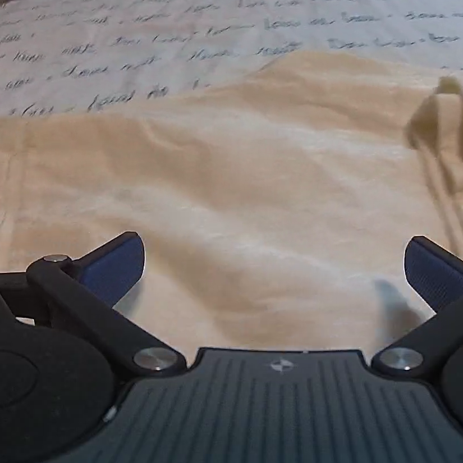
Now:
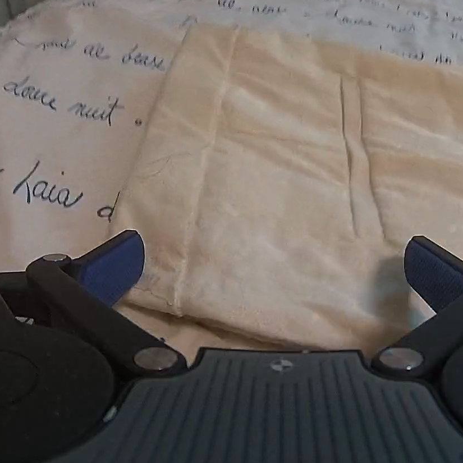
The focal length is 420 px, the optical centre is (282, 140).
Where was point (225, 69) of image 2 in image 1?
out of view
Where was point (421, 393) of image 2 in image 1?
on the gripper
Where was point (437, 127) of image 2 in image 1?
[98, 181]
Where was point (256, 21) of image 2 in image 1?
[0, 100]
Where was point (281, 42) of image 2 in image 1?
out of view
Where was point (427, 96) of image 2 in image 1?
[91, 149]
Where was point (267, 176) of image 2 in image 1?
out of view
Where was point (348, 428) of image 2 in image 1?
on the gripper
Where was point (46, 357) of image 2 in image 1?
on the gripper
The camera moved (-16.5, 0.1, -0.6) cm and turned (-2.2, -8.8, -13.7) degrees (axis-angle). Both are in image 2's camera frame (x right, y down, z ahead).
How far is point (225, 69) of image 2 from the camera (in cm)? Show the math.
In image 1: out of view, so can't triangulate
Estimated depth ≈ 24.7 cm
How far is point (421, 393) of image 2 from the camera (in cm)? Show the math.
In image 1: it moves with the camera, so can't triangulate
Estimated depth ≈ 5.3 cm
